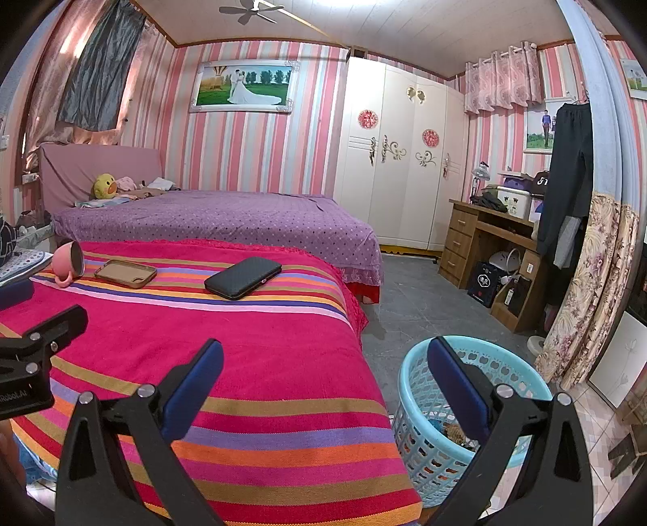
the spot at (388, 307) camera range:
154 centimeters
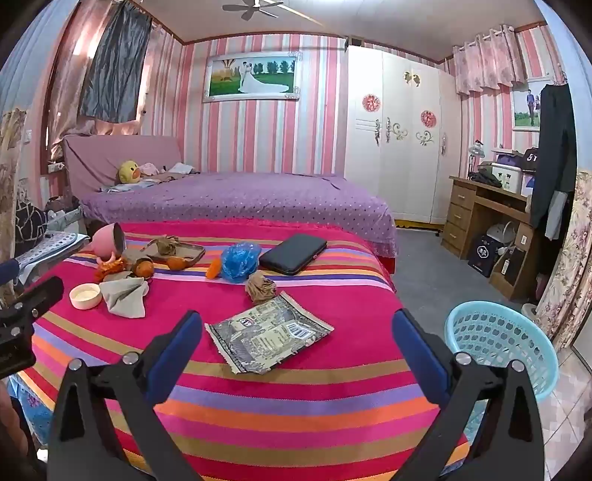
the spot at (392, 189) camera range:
247 centimeters
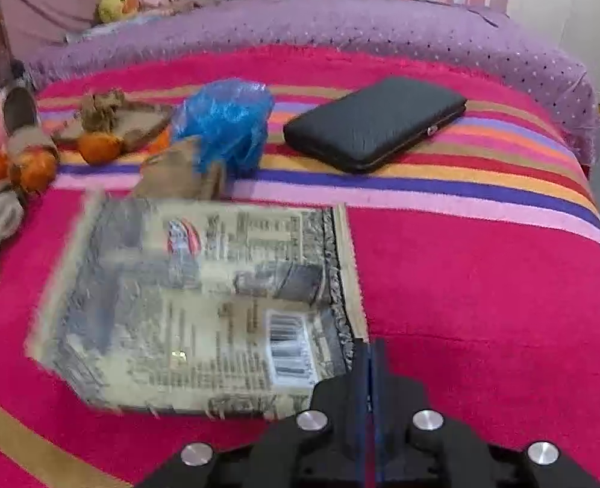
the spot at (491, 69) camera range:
77 centimeters
